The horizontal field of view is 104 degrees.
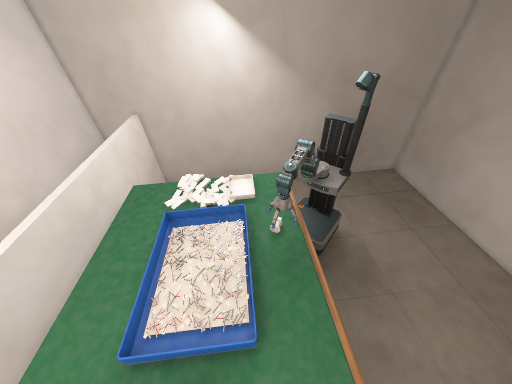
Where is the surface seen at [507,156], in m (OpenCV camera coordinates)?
(2.137, -0.302, 1.705)

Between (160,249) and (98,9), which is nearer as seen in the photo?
(160,249)

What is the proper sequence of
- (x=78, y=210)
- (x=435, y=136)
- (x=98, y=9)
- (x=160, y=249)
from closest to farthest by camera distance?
(x=160, y=249) → (x=78, y=210) → (x=98, y=9) → (x=435, y=136)

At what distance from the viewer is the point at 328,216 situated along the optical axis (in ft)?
6.580

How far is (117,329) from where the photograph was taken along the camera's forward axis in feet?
2.980

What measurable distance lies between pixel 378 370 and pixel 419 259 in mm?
1080

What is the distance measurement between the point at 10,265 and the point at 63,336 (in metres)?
0.397

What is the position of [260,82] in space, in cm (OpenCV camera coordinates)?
(4.7, -113.5, 208.0)

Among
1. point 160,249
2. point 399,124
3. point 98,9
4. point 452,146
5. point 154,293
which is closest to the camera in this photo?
point 154,293

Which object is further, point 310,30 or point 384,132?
point 384,132

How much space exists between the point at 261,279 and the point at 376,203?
205.9cm

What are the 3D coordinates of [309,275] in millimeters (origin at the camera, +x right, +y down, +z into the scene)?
(284, 443, 1063)

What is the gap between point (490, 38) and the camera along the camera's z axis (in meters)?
1.742

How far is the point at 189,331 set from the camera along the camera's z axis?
885mm

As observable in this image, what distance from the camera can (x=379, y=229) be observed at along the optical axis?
7.140 ft

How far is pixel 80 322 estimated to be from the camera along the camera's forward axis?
93.6 centimetres

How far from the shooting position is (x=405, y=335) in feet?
4.774

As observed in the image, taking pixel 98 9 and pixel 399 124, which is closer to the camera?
pixel 98 9

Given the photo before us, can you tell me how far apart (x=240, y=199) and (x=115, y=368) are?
42.24 inches

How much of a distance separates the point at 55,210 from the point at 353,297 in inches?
84.89

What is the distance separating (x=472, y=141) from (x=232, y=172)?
2.574 m

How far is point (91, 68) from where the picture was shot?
6.105 feet

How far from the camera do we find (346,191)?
2665 millimetres
